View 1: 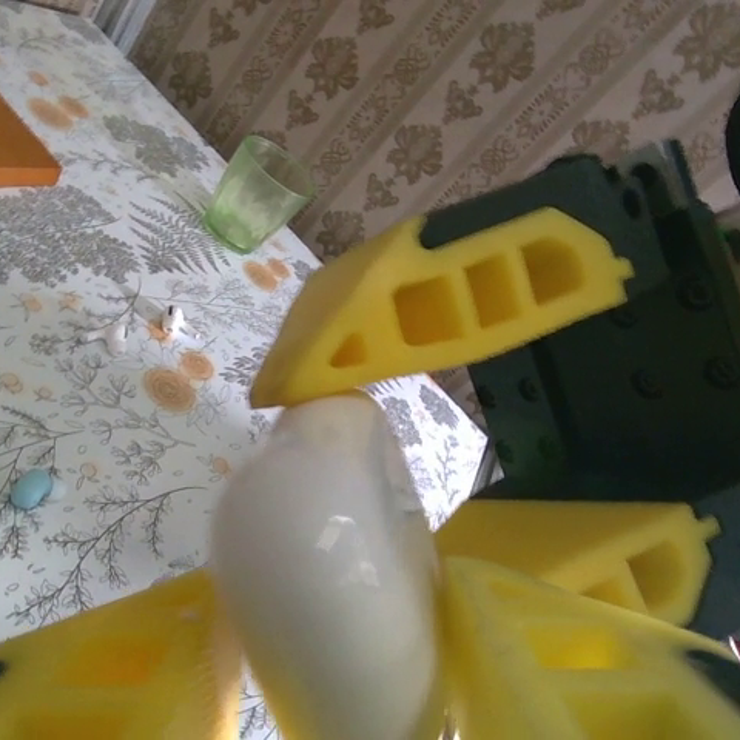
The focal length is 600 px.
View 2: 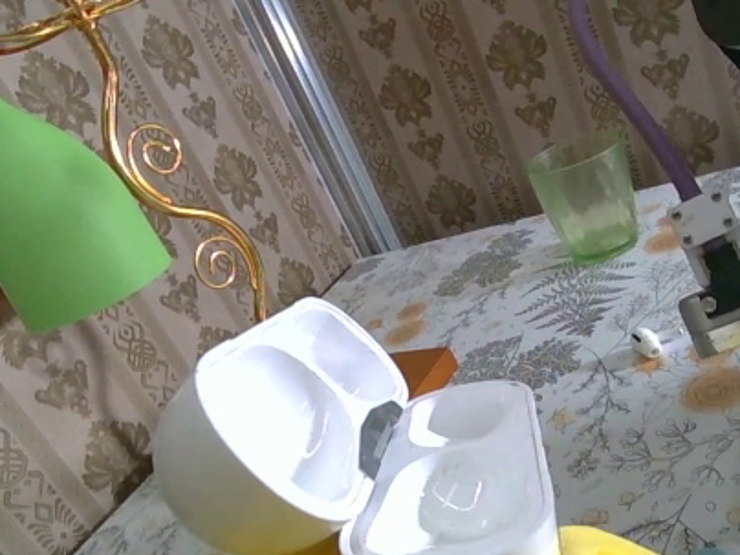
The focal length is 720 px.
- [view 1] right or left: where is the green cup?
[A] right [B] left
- B
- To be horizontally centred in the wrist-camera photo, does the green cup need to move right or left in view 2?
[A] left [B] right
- A
